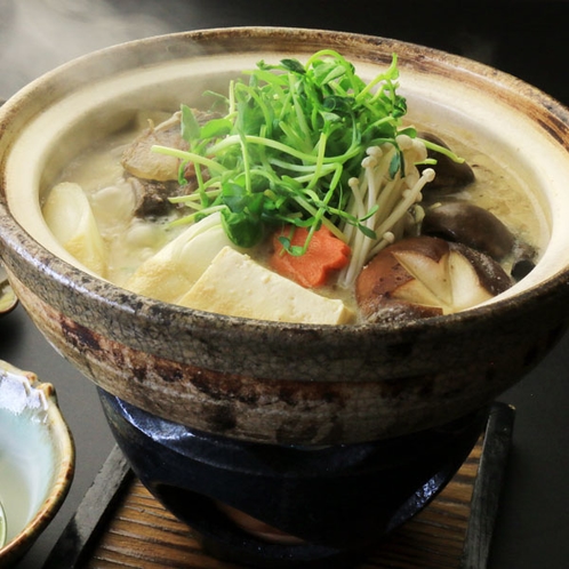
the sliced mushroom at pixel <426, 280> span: 47 mm.
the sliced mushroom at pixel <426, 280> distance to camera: 368 mm.
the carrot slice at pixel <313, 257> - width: 26 mm.
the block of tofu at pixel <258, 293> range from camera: 358 mm.
